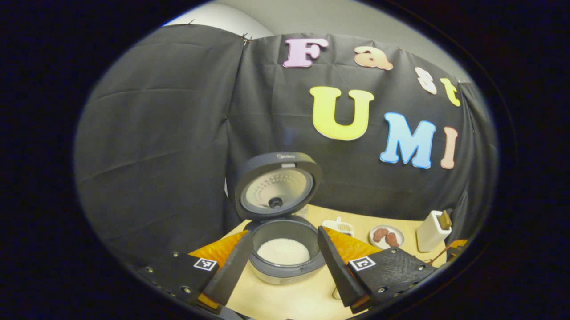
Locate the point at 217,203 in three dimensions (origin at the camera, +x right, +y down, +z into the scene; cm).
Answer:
(-48.5, 31.8, 90.0)

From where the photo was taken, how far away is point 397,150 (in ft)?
2.054

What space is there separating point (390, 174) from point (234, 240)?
866 millimetres

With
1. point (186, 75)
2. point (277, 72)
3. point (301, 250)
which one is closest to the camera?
point (301, 250)

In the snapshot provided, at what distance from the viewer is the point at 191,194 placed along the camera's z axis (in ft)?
2.362

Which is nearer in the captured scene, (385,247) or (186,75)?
(385,247)

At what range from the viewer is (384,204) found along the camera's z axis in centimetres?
71.6

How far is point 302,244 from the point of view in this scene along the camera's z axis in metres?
0.438

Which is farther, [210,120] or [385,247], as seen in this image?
[210,120]

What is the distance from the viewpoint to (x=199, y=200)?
30.26 inches

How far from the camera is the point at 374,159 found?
690mm

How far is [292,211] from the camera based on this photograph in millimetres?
468

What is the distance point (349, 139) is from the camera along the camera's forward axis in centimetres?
71.6

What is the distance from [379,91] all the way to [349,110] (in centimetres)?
24.9

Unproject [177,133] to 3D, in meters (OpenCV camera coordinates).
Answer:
(-0.594, -0.191, 0.598)

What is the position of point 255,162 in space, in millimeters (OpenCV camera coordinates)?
(-62, -3, 291)

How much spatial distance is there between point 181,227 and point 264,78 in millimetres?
1248

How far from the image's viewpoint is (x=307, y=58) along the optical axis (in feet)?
2.165

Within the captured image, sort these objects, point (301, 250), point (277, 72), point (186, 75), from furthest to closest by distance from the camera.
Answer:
point (277, 72)
point (186, 75)
point (301, 250)

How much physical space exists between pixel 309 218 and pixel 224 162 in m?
0.677

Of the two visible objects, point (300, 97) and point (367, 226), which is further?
point (300, 97)

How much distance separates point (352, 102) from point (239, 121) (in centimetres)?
71.8

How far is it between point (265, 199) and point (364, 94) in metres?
0.785
